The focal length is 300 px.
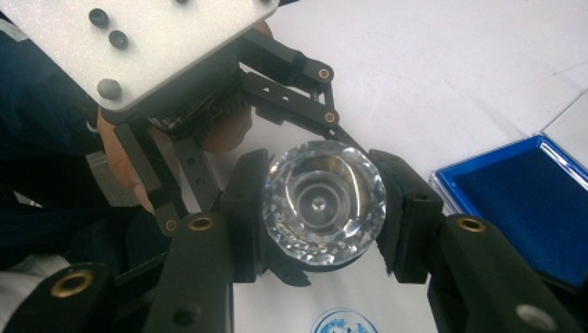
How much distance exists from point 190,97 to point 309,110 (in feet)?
0.17

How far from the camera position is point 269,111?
0.512ft

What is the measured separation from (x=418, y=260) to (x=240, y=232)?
0.05m

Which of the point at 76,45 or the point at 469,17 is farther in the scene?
the point at 469,17

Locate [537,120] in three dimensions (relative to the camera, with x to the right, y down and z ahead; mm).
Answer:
(196, -37, 240)

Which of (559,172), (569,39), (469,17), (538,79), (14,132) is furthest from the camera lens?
(469,17)

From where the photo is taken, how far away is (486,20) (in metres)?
0.33

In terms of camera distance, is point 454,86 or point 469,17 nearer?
point 454,86

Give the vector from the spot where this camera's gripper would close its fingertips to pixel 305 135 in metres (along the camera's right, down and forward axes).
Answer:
(0.002, -0.034, 0.159)

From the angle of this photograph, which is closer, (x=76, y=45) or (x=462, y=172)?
(x=76, y=45)

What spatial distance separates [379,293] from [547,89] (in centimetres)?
23.1

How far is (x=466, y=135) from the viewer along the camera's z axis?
24.3 centimetres

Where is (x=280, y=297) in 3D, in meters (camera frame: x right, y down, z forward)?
(-0.008, 0.084, 0.193)

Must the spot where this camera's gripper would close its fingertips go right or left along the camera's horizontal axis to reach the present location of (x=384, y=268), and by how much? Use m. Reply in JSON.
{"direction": "right", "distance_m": 0.050}

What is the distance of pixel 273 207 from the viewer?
0.264 feet

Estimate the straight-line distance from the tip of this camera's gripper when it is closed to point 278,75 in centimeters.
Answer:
6.4

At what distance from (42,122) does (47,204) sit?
0.562 feet

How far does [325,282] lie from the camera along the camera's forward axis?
194mm

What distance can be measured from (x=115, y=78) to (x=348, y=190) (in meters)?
0.07

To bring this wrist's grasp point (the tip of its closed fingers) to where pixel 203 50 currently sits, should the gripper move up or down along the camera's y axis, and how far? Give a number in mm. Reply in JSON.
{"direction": "up", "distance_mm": 39}

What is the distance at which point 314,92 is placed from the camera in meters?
0.15

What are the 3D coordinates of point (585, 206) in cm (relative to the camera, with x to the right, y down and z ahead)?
(17.8, 2.4, 18.2)

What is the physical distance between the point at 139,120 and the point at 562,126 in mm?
295

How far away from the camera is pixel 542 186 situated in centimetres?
19.3

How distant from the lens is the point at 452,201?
0.657 ft

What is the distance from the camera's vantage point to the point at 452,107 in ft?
0.86

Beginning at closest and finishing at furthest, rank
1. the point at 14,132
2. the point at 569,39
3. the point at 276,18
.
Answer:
the point at 14,132 → the point at 569,39 → the point at 276,18
